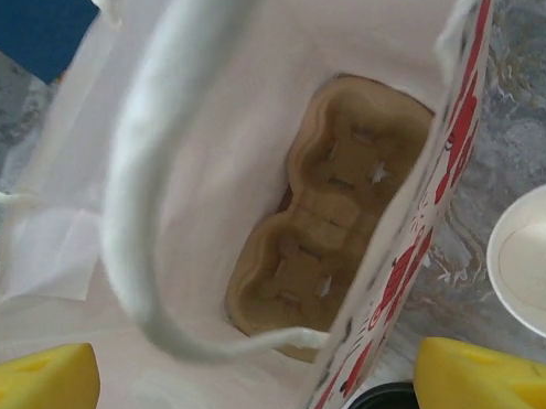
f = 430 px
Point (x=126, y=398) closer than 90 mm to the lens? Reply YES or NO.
NO

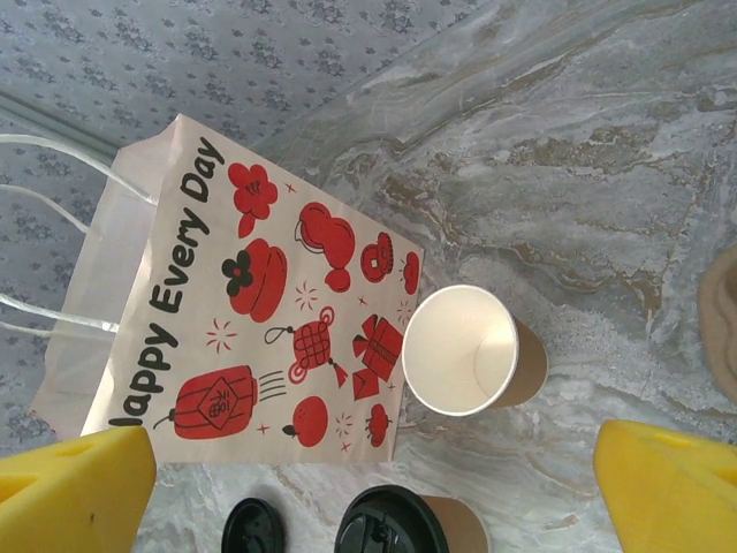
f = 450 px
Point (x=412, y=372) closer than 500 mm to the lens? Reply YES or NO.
YES

